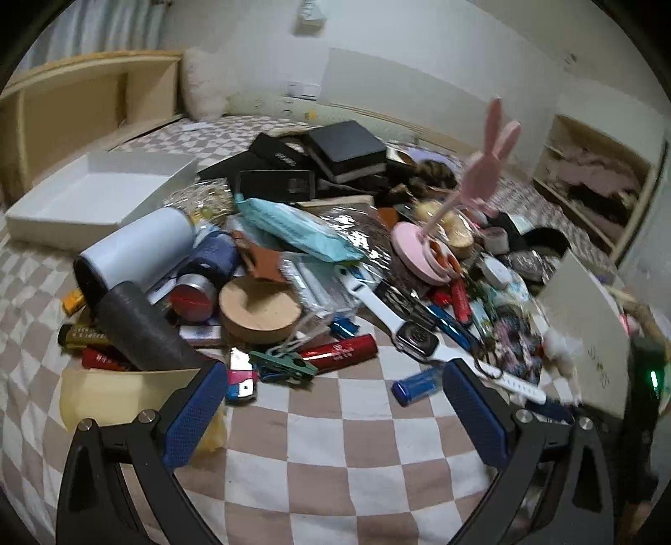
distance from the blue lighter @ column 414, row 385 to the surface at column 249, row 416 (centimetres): 13.1
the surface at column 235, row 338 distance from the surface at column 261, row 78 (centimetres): 124.8
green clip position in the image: column 285, row 362
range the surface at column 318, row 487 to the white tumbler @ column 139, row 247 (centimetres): 22.6
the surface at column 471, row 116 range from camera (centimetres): 100.3
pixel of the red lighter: column 339, row 349
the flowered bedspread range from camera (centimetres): Not in the image.
